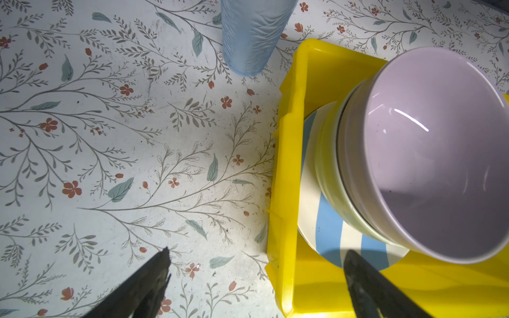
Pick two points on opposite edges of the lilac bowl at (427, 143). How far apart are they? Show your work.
Actual span ≈ 13.4 cm
Edges: (422, 47), (422, 252)
Span in the image = 252 - 47 = 205 px
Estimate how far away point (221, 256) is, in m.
0.229
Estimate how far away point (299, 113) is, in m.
0.167
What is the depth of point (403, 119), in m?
0.176
